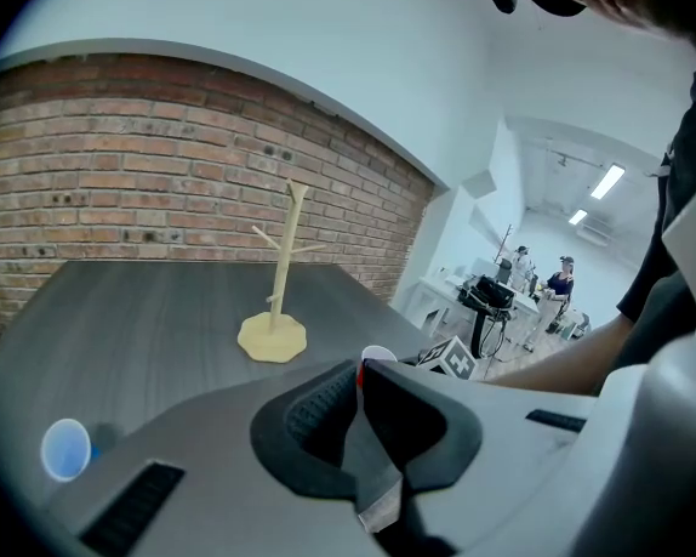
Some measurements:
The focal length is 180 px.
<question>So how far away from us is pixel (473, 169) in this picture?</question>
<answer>~969mm.</answer>
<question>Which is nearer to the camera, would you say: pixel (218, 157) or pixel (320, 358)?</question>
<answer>Pixel (320, 358).</answer>
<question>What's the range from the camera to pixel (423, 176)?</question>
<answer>~1101mm.</answer>
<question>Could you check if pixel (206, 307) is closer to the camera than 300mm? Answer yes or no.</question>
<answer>No.</answer>
